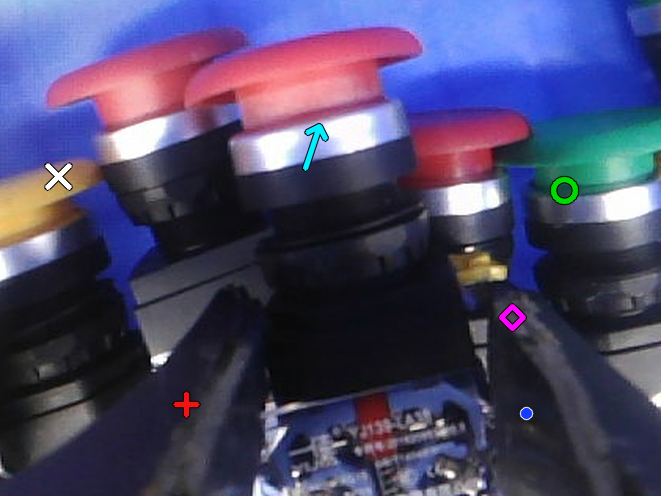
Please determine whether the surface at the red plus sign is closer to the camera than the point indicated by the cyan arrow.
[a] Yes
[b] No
[a]
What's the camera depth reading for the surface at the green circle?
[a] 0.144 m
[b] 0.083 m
[a]
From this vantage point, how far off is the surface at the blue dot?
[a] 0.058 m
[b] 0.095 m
[b]
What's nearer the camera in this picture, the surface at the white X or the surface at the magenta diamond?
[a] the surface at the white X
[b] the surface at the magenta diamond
[b]
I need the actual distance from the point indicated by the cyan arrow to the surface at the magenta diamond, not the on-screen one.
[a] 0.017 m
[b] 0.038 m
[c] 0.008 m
[b]
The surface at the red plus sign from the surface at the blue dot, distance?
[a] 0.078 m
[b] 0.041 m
[b]
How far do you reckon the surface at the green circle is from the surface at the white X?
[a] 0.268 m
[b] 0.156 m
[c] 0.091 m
[c]
